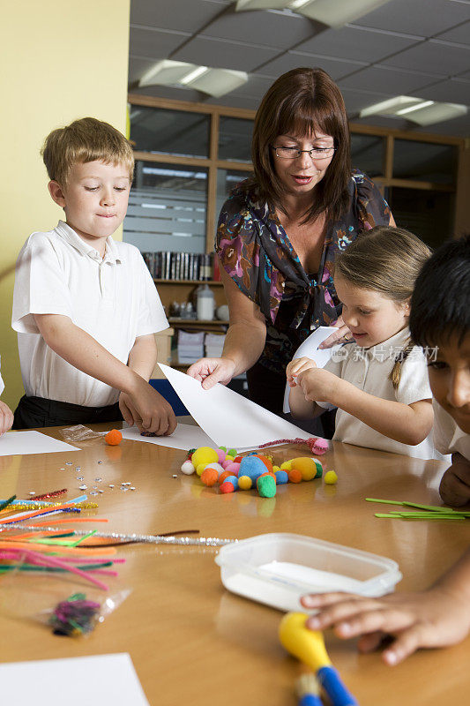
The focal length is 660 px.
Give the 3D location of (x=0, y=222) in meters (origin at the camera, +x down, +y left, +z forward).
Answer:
(-0.45, 0.81, 2.30)

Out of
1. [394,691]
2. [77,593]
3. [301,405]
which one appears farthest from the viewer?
[301,405]

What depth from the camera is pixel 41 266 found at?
1.60m

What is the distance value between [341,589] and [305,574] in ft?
0.28

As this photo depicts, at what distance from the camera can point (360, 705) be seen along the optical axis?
1.42ft

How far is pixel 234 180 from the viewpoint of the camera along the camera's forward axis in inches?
260

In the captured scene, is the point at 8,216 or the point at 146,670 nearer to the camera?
the point at 146,670

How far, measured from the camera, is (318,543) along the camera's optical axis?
644 mm

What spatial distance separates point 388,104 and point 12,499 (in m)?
5.85

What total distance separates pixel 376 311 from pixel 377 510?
66cm

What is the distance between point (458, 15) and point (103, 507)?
164 inches

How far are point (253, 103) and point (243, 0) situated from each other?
2.19 metres

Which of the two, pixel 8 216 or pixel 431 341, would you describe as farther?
pixel 8 216

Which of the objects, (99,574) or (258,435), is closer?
(99,574)

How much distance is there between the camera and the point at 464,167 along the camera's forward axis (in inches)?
276

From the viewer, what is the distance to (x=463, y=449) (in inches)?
40.8

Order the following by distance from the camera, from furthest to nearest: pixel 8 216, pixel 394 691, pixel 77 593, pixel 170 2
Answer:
pixel 170 2 > pixel 8 216 > pixel 77 593 > pixel 394 691

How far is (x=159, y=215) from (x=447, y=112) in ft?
9.28

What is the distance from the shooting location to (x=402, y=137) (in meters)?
6.79

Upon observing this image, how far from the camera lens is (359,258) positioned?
147 centimetres

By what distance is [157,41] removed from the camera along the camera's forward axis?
4508 mm

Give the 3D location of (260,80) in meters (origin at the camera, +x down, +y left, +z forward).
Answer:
(-2.19, -0.21, 5.33)

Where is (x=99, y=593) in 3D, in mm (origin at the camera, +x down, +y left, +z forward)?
(216, 122, 595)
